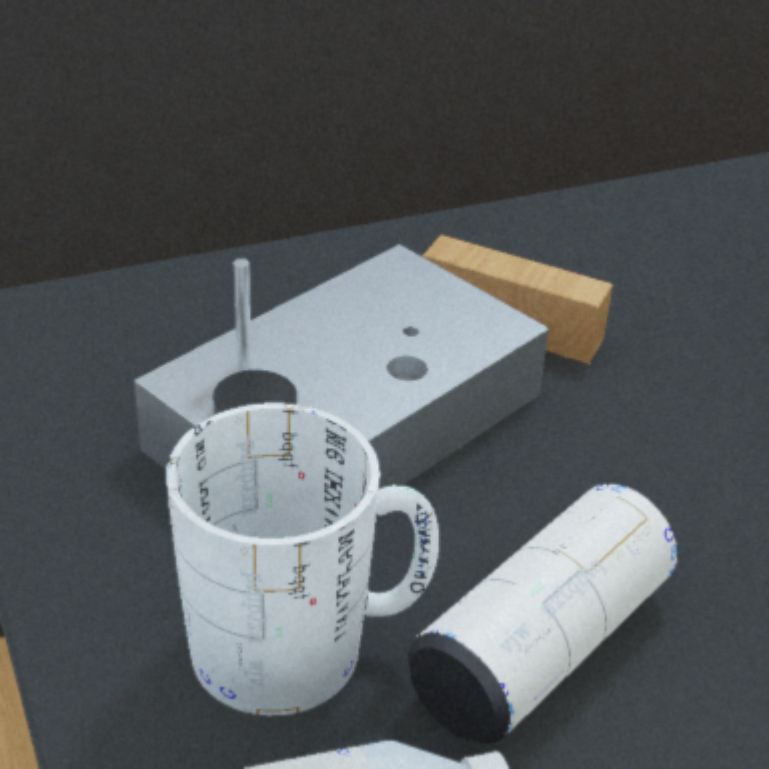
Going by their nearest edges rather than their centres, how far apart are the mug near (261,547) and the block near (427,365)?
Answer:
1.3 centimeters
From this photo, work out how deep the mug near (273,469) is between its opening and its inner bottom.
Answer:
10.3 centimeters
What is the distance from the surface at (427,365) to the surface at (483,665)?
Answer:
20.1 centimeters
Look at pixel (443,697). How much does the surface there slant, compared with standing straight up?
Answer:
0 deg
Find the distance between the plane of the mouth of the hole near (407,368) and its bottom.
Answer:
1.1 centimeters
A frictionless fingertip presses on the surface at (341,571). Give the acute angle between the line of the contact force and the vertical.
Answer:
88 deg
